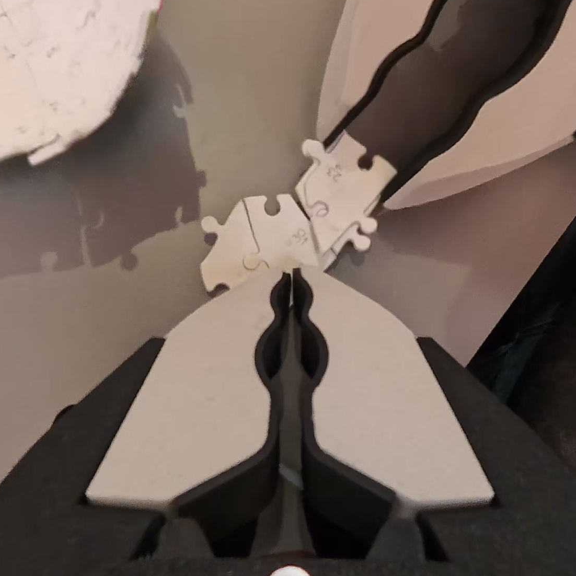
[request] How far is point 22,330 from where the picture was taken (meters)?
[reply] 0.135 meters
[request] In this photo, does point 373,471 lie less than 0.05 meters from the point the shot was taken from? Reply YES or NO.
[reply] NO
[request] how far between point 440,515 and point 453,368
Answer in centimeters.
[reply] 3.3 centimeters
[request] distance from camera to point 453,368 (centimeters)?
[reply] 8.6 centimeters
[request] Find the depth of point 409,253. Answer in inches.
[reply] 6.2 inches
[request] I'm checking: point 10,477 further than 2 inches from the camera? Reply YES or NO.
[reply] YES
